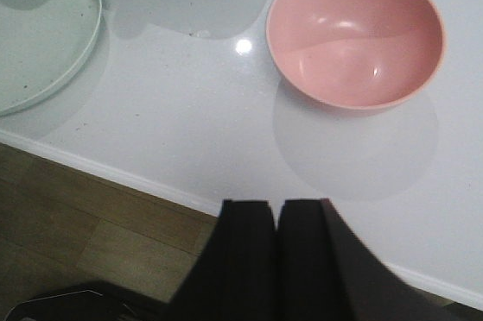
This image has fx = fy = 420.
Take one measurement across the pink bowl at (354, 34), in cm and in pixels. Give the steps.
Actual size ≈ 13.3 cm
Edge pixels: (268, 18), (442, 53)
Size in the image = √((442 − 268)² + (53 − 18)²) = 177 px
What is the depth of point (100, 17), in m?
0.375
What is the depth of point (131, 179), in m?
0.337
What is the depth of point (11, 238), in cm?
108.7
